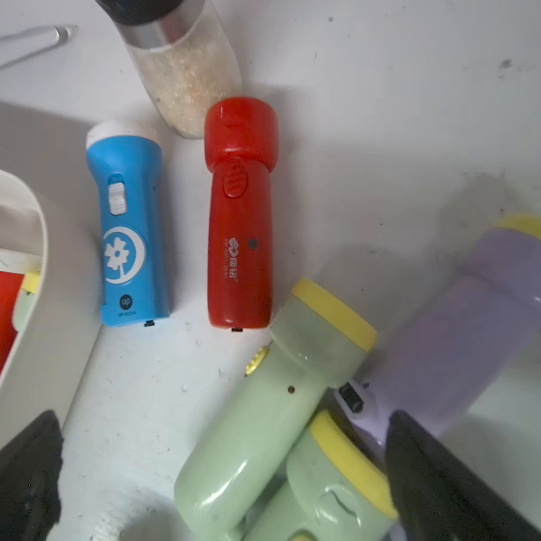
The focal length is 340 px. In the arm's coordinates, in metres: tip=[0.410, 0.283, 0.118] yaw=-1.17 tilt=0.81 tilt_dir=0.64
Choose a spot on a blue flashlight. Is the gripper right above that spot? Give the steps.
Blue flashlight: at (123, 151)
Going straight down, the gripper lands at: (260, 399)
Offset right in the picture ≈ -0.077 m
Offset up in the picture ≈ 0.126 m
Picture right, in the arm's axes = (cos(yaw), sin(yaw)) = (cos(-1.17), sin(-1.17)) = (0.390, -0.921)
Picture up, in the arm's axes = (-sin(yaw), cos(yaw)) = (0.921, 0.390)
Move = offset right × picture right + offset up × picture up = -0.077 × (0.390, -0.921) + 0.126 × (0.921, 0.390) = (0.086, 0.120) m
Goal = tip + move = (0.410, 0.283) + (0.086, 0.120) = (0.496, 0.403) m
Length of the move = √(0.086² + 0.120²) = 0.148 m
Lined up (within 0.02 m)? 0.148 ≥ 0.02, so no
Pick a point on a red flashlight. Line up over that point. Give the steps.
Red flashlight: at (241, 120)
Going straight down, the gripper lands at: (260, 399)
Offset right in the picture ≈ -0.005 m
Offset up in the picture ≈ 0.135 m
Picture right, in the arm's axes = (cos(yaw), sin(yaw)) = (cos(-1.17), sin(-1.17)) = (0.390, -0.921)
Picture up, in the arm's axes = (-sin(yaw), cos(yaw)) = (0.921, 0.390)
Move = offset right × picture right + offset up × picture up = -0.005 × (0.390, -0.921) + 0.135 × (0.921, 0.390) = (0.122, 0.057) m
Goal = tip + move = (0.410, 0.283) + (0.122, 0.057) = (0.532, 0.340) m
Length of the move = √(0.122² + 0.057²) = 0.135 m
Already lined up (within 0.02 m)? 0.135 ≥ 0.02, so no
